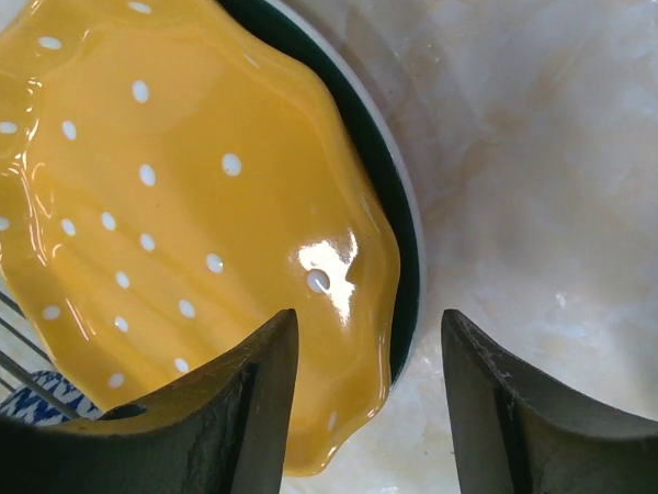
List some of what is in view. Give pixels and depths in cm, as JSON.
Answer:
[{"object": "yellow-orange dotted plate", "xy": [181, 205], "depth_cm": 18.5}]

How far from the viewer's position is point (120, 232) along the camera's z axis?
20.7 cm

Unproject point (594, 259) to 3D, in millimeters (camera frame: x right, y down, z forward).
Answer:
(86, 4, 144)

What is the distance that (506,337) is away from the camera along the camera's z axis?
0.169 meters

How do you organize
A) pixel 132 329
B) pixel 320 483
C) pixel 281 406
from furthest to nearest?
pixel 320 483
pixel 132 329
pixel 281 406

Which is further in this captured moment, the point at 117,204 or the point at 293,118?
the point at 117,204

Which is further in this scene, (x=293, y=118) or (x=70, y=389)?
(x=70, y=389)

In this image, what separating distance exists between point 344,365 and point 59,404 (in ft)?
0.578

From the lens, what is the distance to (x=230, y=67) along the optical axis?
152 mm

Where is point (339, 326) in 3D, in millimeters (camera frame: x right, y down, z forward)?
(4, 28, 166)

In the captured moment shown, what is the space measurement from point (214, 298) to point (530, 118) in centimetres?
13.4

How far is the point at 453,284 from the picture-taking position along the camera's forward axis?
0.564 feet

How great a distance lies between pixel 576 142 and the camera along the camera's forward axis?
13.5cm

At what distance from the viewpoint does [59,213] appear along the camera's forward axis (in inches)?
8.76

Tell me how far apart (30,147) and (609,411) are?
0.233 meters

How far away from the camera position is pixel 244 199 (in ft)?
0.555

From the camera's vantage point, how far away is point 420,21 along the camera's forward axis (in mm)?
145
